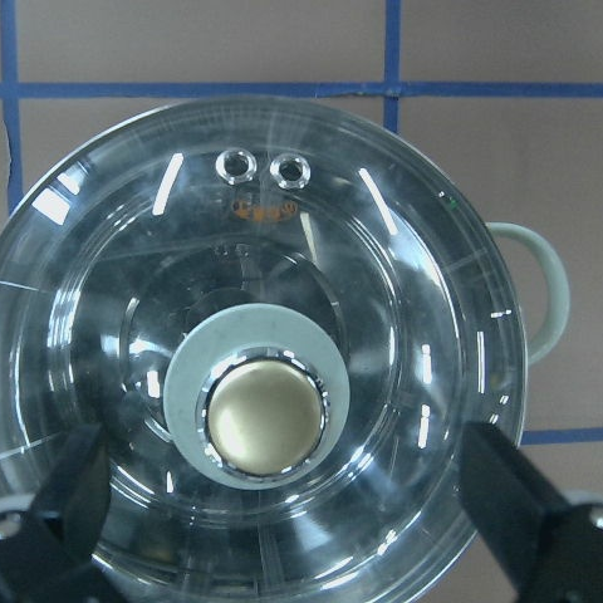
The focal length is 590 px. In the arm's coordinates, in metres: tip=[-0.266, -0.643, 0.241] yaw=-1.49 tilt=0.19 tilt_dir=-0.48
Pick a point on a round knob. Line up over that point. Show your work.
Round knob: pixel (264, 407)
Spot straight below the gripper: (269, 416)
Gap right in the picture ≈ -0.002 m
Gap up in the picture ≈ 0.002 m
Picture right, in the arm's axes = (cos(yaw), sin(yaw)) = (cos(-1.49), sin(-1.49)) = (0.081, -0.997)
Picture up, in the arm's axes = (-sin(yaw), cos(yaw)) = (0.997, 0.081)
Move = gap right * picture right + gap up * picture up = -0.002 * (0.081, -0.997) + 0.002 * (0.997, 0.081) = (0.002, 0.002) m
Target = tip + move = (-0.266, -0.643) + (0.002, 0.002) = (-0.264, -0.641) m
Length of the move = sqrt(0.002^2 + 0.002^2) = 0.003 m
Lined up to begin with (within 0.02 m)? 0.003 < 0.02, so yes
